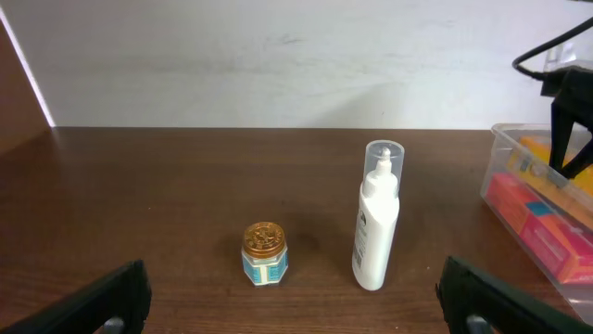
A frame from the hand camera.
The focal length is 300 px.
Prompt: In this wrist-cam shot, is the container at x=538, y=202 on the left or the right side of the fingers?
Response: right

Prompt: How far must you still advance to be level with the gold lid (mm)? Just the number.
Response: 145

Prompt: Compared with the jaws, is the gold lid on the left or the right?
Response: left

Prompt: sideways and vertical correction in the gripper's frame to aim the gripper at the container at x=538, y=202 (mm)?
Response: right by 252 / down by 97

